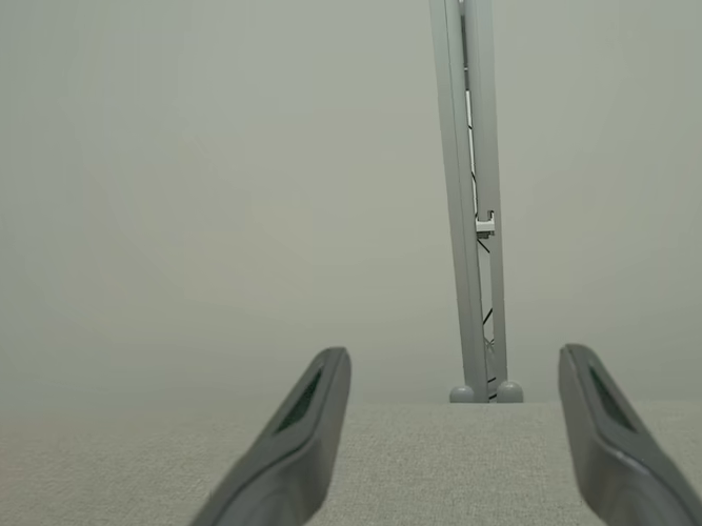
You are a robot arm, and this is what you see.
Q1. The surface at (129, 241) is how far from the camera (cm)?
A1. 81.3cm

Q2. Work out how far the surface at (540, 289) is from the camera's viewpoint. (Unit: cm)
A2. 66.6cm

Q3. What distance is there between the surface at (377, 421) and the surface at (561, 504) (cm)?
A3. 18.6cm

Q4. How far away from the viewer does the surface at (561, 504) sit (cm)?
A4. 30.6cm

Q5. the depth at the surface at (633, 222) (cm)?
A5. 60.4cm

